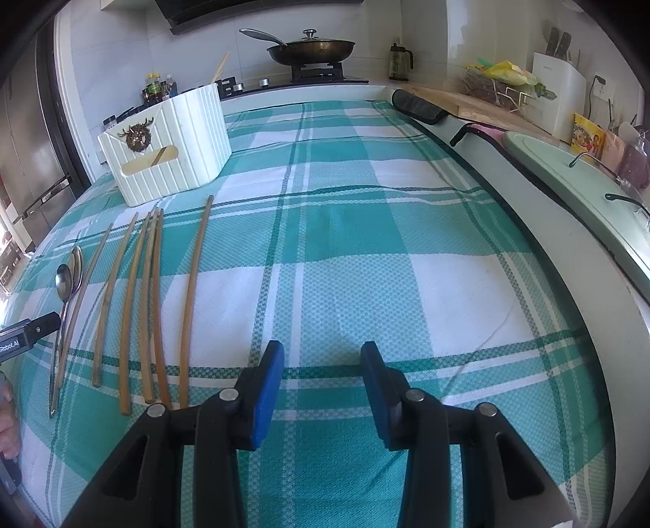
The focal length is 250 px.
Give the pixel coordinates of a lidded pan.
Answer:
[310,50]

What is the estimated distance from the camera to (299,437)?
0.100 meters

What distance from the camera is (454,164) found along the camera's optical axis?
0.256 m

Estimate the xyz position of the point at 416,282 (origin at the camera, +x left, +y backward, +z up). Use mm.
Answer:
(-61, -153, -1)

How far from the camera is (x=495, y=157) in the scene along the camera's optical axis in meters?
0.181

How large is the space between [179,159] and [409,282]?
282 mm

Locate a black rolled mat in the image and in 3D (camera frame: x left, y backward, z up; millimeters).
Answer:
[418,108], at (-171, -335, 302)

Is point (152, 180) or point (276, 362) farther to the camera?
point (152, 180)

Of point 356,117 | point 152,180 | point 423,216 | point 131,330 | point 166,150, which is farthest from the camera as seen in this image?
point 356,117

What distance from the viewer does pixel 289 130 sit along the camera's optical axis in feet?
1.295

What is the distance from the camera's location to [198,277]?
0.171m

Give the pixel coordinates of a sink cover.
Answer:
(569, 178)

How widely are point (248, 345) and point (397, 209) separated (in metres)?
0.163

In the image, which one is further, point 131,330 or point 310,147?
point 310,147

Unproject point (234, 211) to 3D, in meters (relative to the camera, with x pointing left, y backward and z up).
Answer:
(0.083, -0.224, 0.067)

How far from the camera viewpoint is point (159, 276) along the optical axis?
17.6 cm

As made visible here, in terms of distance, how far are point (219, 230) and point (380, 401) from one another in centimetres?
19.2

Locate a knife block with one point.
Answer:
(559, 94)

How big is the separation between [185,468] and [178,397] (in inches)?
1.64

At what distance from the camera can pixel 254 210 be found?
8.79 inches

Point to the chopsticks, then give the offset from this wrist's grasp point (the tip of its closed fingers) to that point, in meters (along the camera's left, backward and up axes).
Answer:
[157, 300], offset (0.123, -0.028, 0.022)

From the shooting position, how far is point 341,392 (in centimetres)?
11.4
